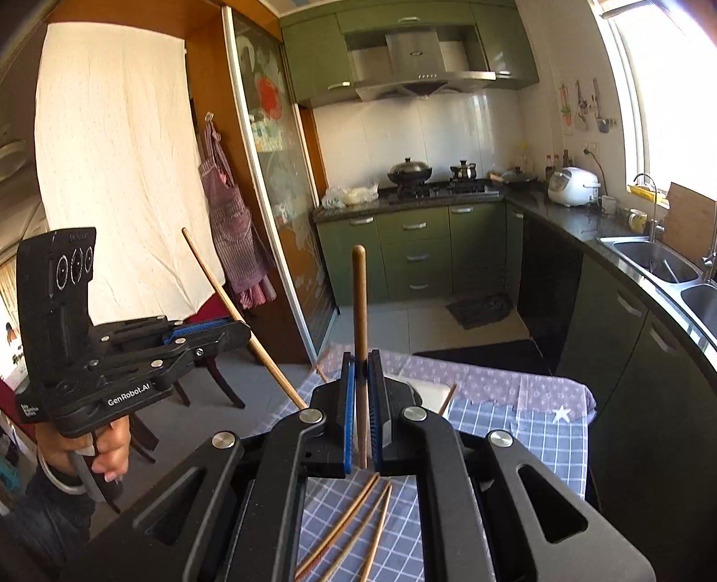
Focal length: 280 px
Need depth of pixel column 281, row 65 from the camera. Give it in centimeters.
140.9 centimeters
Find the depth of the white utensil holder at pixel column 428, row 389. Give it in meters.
0.328 meters
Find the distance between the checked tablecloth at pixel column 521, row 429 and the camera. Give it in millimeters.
372 millimeters
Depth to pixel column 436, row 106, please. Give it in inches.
70.3 inches
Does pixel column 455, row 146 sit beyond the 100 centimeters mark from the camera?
yes
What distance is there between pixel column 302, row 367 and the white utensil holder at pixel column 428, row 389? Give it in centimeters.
149.2 centimeters
